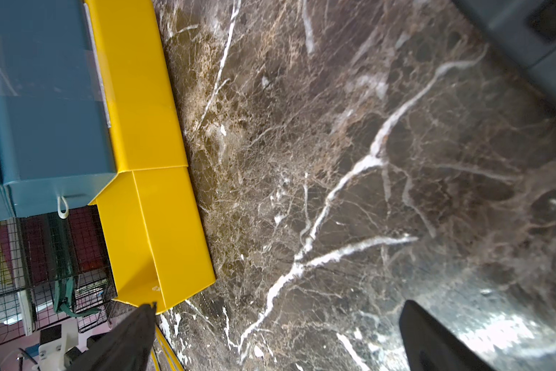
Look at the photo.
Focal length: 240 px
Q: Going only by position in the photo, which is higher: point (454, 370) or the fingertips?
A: the fingertips
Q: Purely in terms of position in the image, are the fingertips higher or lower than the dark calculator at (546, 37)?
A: lower
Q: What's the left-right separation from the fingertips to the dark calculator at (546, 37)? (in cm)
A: 8.8 right
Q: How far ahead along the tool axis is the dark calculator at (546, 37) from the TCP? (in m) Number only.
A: 0.028
